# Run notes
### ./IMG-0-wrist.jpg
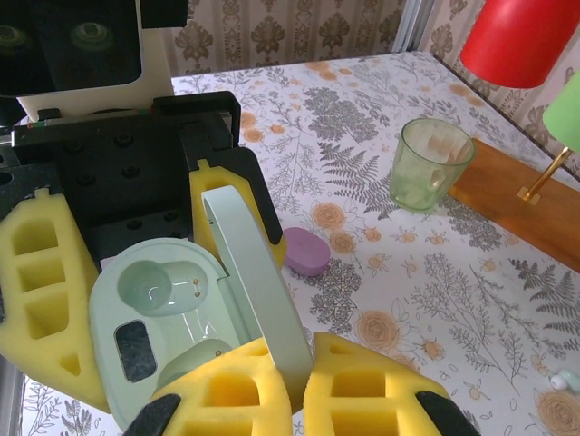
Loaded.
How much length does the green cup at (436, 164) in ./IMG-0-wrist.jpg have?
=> In the real world, the longest dimension of the green cup at (436, 164) in ./IMG-0-wrist.jpg is about 0.112 metres.
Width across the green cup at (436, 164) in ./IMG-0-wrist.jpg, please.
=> The estimated width of the green cup at (436, 164) in ./IMG-0-wrist.jpg is 0.076 metres.
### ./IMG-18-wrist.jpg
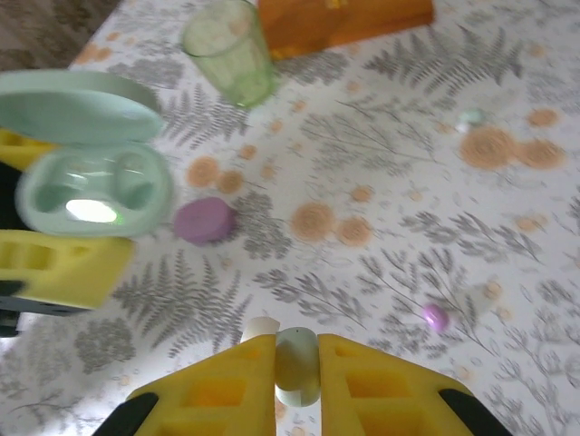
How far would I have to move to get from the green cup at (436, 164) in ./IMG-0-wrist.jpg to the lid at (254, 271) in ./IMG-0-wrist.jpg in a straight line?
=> From the green cup at (436, 164) in ./IMG-0-wrist.jpg to the lid at (254, 271) in ./IMG-0-wrist.jpg it is 0.340 metres.
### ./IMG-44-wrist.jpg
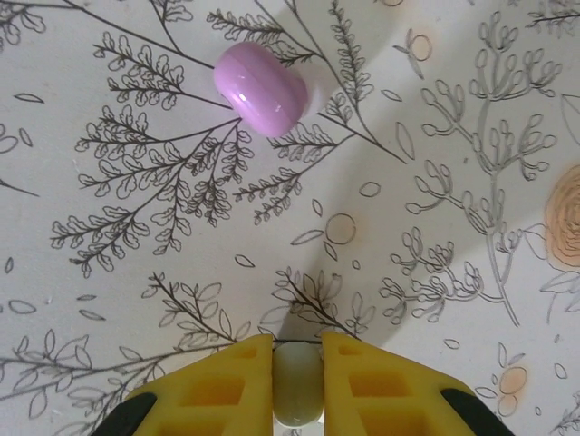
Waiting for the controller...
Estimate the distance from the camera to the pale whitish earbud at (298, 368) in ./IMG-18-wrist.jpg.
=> The z-distance from the camera to the pale whitish earbud at (298, 368) in ./IMG-18-wrist.jpg is 0.093 metres.
